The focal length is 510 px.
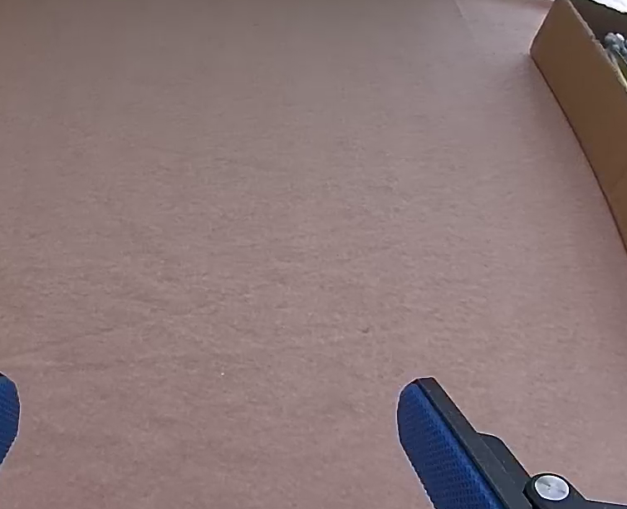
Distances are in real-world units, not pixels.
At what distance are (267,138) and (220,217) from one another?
5.7 cm

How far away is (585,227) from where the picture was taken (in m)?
0.29

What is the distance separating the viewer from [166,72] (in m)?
0.28

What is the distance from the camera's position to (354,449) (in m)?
0.20

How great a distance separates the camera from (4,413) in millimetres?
92

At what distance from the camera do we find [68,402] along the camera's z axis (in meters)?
0.18

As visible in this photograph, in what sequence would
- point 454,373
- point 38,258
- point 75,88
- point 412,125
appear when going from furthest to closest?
point 412,125 > point 75,88 > point 454,373 > point 38,258

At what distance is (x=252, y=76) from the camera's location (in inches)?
11.33

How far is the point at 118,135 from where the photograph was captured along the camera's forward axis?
245 millimetres

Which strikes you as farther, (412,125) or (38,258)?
(412,125)

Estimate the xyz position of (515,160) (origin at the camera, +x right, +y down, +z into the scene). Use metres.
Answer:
(0.130, -0.057, 0.303)

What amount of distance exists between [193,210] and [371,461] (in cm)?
13.7

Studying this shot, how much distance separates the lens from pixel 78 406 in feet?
0.58

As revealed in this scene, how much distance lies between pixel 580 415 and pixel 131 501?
21.1 centimetres

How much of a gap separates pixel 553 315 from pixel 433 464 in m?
0.18

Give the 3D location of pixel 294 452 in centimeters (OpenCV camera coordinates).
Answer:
(-0.5, 7.7, 18.9)

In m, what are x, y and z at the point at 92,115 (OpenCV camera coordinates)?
(-0.117, -0.075, 0.248)

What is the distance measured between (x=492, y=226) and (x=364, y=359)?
11.2cm

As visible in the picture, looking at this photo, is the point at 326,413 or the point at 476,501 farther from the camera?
the point at 326,413

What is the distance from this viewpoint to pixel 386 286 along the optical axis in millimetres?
235

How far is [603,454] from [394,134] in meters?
0.21

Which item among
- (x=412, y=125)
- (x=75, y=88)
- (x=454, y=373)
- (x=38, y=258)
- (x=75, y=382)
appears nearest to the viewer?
(x=75, y=382)

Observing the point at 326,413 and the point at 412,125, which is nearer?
the point at 326,413
